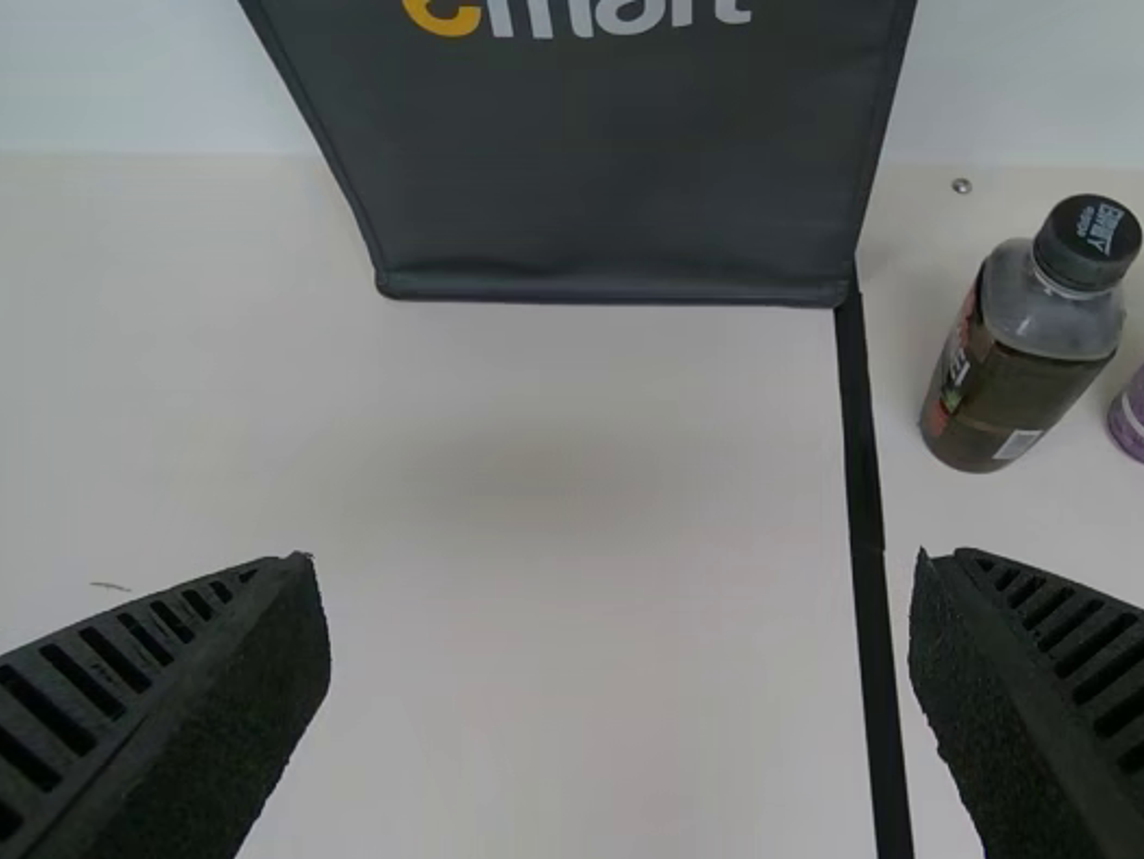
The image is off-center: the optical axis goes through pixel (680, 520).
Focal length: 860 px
Estimate the camera-relative 3D coordinates of the bottle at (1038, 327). Units: cm. Axes: x right, y down, z forward.
=> (16.1, -8.7, 38.3)
